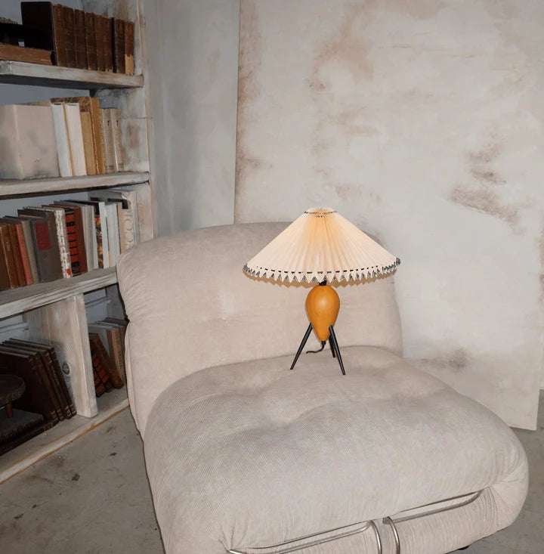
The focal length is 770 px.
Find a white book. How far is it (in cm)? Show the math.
Pixel: (61, 140)
Endpoints: (56, 102), (66, 176)
Apparent span = sqrt((66 - 56)**2 + (176 - 102)**2) = 75 px
Actual span ~ 23.7 cm
Distance = focal length * actual span / apparent span = 770 * 23.7 / 75 = 243.3 cm
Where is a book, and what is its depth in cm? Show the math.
Pixel: (53, 372)
Endpoints: (29, 341), (75, 414)
Apparent span = sqrt((75 - 29)**2 + (414 - 341)**2) = 86 px
Actual span ~ 28.3 cm
Distance = focal length * actual span / apparent span = 770 * 28.3 / 86 = 253.4 cm
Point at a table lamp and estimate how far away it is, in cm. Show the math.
Pixel: (322, 265)
Endpoints: (325, 208), (343, 374)
Apparent span = sqrt((343 - 325)**2 + (374 - 208)**2) = 167 px
Actual span ~ 42.5 cm
Distance = focal length * actual span / apparent span = 770 * 42.5 / 167 = 196.0 cm
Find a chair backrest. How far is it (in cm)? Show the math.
Pixel: (226, 309)
Endpoints: (126, 311), (396, 302)
Apparent span = sqrt((396 - 126)**2 + (311 - 302)**2) = 270 px
Actual span ~ 75.6 cm
Distance = focal length * actual span / apparent span = 770 * 75.6 / 270 = 215.6 cm
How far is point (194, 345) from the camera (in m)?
2.085
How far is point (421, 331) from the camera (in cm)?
253.6
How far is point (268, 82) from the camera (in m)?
2.540
